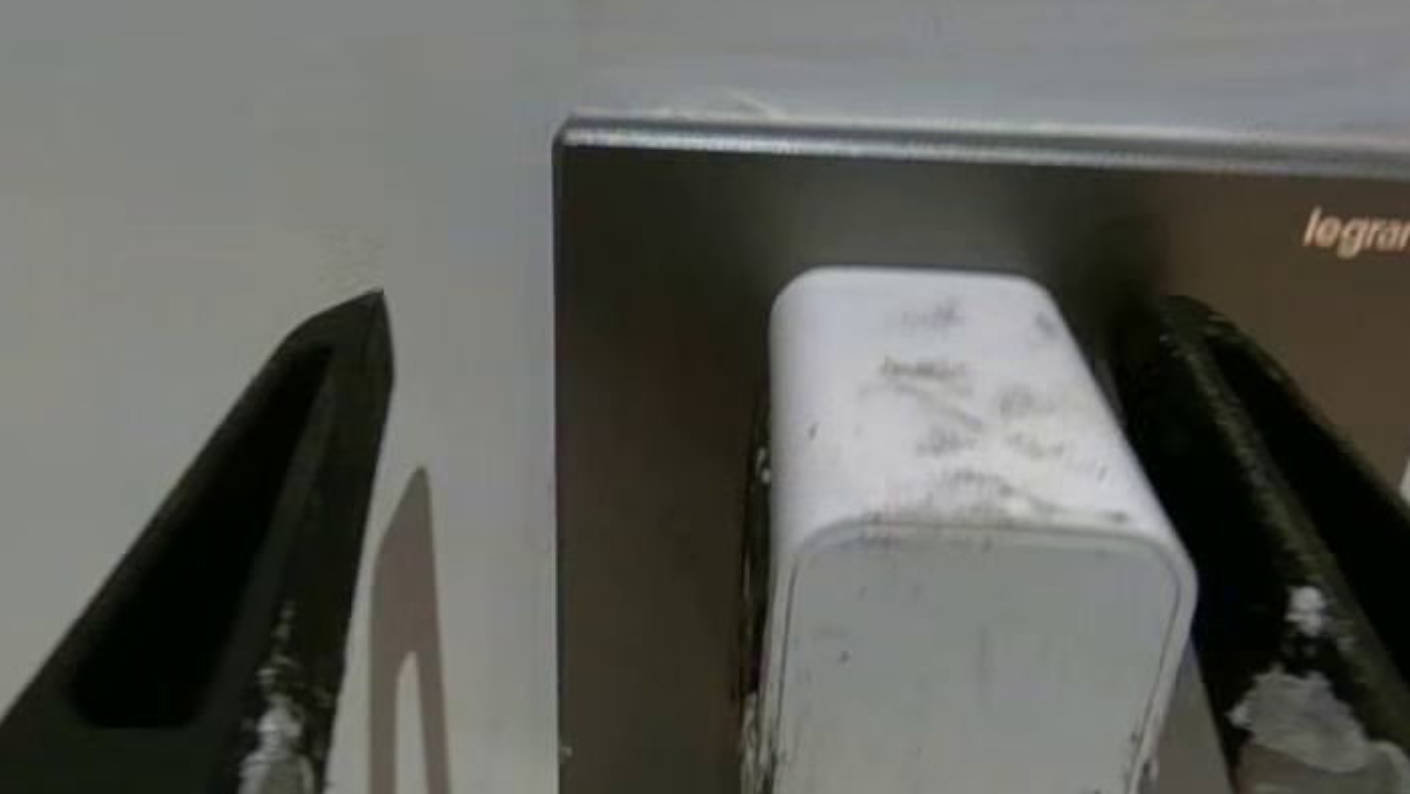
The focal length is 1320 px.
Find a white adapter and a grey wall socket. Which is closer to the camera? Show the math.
White adapter: pixel (968, 659), depth ≈ 9.3 cm
Grey wall socket: pixel (665, 459), depth ≈ 14.1 cm
Depths: 9.3 < 14.1
Answer: white adapter
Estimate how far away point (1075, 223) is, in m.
0.127
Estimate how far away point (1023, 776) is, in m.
0.097
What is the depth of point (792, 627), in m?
0.092
